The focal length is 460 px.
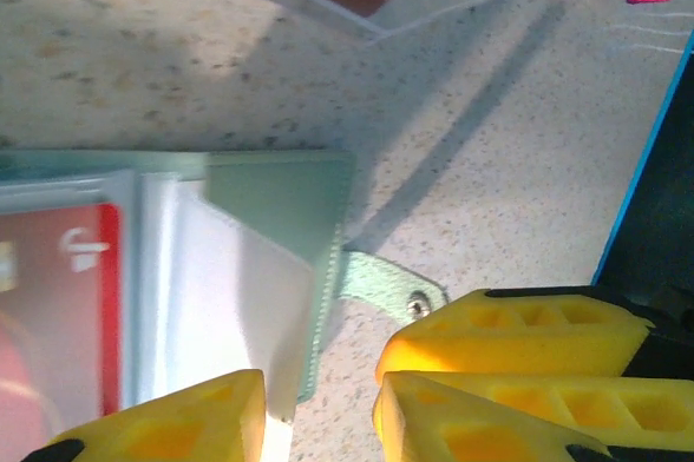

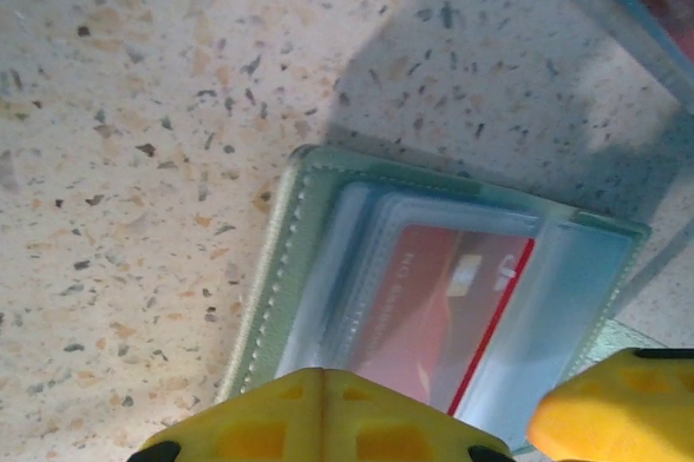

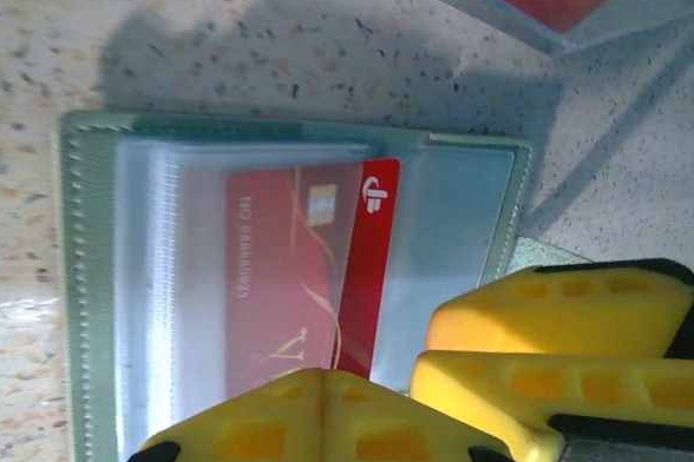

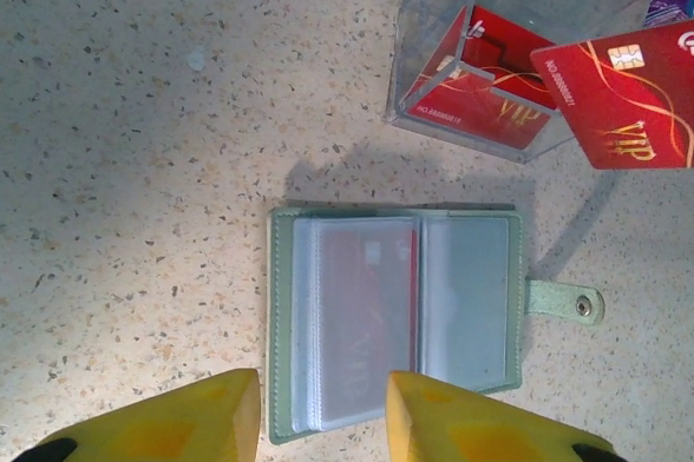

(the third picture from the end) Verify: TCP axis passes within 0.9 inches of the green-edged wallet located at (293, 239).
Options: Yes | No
No
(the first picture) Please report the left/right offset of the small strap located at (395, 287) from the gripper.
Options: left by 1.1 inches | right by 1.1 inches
right by 1.1 inches
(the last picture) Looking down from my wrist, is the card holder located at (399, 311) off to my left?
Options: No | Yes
No
